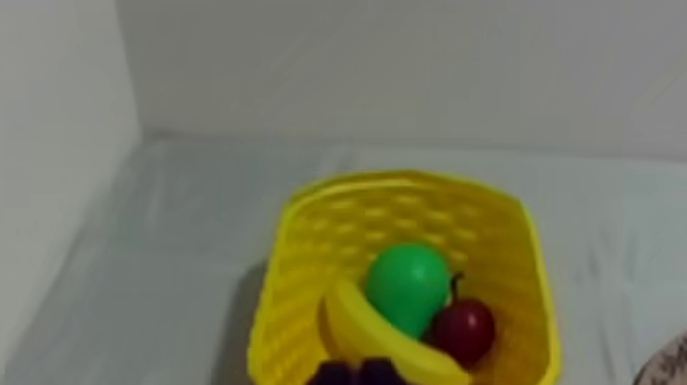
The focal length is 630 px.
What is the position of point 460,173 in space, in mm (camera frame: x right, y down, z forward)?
(130, -22, 685)

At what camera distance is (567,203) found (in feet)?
2.07

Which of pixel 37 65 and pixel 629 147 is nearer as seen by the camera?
pixel 37 65

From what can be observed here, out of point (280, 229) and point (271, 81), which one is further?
point (271, 81)

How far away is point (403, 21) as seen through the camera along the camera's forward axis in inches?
25.82

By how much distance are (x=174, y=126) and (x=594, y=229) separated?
51.2 centimetres

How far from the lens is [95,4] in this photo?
2.059 feet

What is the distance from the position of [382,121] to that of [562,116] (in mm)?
212

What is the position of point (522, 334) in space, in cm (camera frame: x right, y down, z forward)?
(12.7, 10.0, 42.1)

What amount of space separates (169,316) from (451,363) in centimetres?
24.7

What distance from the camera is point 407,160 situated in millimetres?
705

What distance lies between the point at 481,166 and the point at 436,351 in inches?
11.90

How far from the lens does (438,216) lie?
1.682ft

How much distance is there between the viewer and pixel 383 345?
1.430ft

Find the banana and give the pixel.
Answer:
[386, 345]

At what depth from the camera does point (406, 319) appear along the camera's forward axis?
1.537 ft

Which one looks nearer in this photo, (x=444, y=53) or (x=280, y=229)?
(x=280, y=229)

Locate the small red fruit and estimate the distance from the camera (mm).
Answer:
[462,331], 449 mm

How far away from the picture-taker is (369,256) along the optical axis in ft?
1.74
